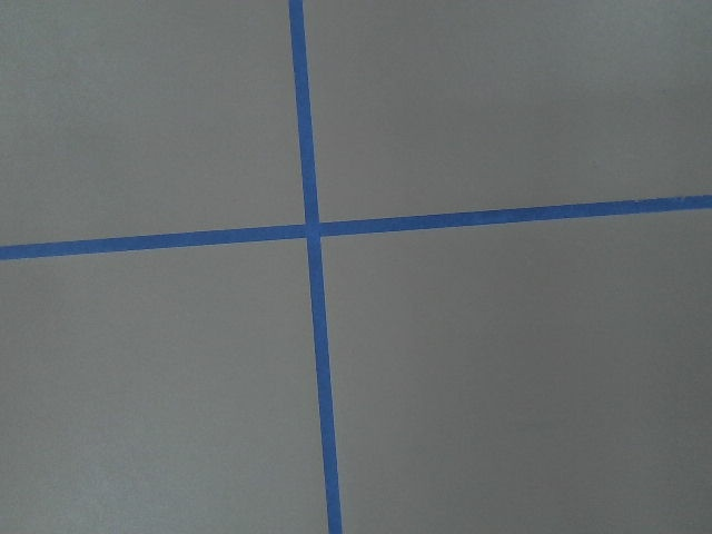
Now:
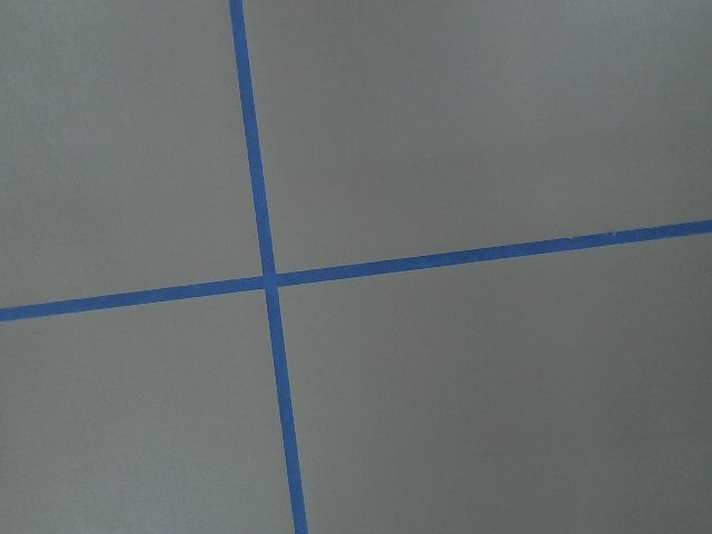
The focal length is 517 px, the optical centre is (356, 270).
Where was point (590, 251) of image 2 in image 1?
[655, 216]
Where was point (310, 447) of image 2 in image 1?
[347, 407]
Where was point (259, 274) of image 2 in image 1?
[302, 222]
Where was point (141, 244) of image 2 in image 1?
[177, 182]
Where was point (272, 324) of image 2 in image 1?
[312, 275]
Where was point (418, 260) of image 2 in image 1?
[472, 216]
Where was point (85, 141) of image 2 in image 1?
[120, 68]
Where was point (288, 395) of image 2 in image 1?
[326, 351]
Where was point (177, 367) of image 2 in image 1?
[210, 316]
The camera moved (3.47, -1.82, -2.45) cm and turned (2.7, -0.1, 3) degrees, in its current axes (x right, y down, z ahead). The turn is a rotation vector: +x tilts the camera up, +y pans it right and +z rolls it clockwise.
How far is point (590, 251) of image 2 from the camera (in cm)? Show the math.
Match in image 1: (655, 216)
Lens distortion: small
Corrected for the turn = (655, 216) rotated by (-2.7, 0.1, -3) degrees = (652, 225)
Shift in x = 652 - 590 = 62 px
Pixels from centre = 652 - 356 = 296 px
Depth = (focal length × move right - pixels from centre × move ahead) / shift = (517 × 3.47 - 296 × (-2.45)) / 62 = (1793.99 - (-725.2)) / 62 = 2519.19 / 62 = 40.6 cm
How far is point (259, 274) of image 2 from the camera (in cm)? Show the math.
Match in image 1: (302, 222)
Lens distortion: small
Corrected for the turn = (302, 222) rotated by (-2.7, 0.1, -3) degrees = (301, 249)
Shift in x = 301 - 259 = 42 px
Pixels from centre = 301 - 356 = -55 px
Depth = (focal length × move right - pixels from centre × move ahead) / shift = (517 × 3.47 - (-55) × (-2.45)) / 42 = (1793.99 - 134.75) / 42 = 1659.24 / 42 = 39.5 cm
